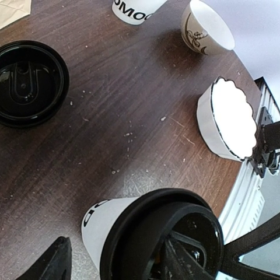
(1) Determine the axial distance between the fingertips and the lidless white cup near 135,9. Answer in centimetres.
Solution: 24.1
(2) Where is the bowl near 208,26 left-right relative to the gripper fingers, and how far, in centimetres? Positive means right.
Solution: 18.3
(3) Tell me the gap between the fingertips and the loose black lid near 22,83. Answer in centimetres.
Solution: 17.0
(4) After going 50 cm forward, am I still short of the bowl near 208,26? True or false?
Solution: False.
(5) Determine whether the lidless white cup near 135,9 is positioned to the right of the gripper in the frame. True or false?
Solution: True.
